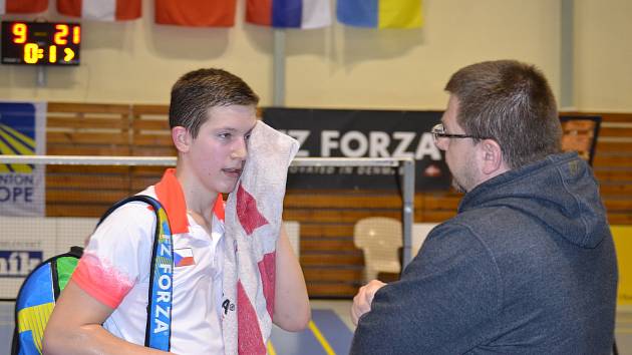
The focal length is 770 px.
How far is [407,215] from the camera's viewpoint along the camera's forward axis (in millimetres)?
6418

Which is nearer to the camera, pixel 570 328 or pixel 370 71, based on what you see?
pixel 570 328

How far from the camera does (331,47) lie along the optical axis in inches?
438

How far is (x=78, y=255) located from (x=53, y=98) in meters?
8.83

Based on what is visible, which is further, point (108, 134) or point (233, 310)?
point (108, 134)

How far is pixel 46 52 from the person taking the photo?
1002cm

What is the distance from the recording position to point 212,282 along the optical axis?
2.29 m

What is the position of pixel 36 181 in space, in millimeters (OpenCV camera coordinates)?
(-3726, 47, 10305)

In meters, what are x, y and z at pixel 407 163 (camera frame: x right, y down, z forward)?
(0.78, -0.11, 6.55)

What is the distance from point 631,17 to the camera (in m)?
11.4

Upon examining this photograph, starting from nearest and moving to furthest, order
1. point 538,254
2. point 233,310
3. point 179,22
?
1. point 538,254
2. point 233,310
3. point 179,22

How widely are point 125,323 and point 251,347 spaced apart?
414mm

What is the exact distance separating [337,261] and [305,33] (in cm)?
329

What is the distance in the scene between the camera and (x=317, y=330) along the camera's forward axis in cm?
835

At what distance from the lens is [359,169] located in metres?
10.8

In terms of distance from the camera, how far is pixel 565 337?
1.82 meters

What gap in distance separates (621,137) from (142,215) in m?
10.5

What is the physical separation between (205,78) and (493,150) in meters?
0.88

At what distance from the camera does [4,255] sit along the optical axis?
9.87 metres

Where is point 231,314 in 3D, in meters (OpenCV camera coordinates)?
(-0.25, 0.40, 2.28)

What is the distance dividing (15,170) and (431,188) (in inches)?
223

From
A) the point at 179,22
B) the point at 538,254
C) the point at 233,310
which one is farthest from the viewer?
the point at 179,22
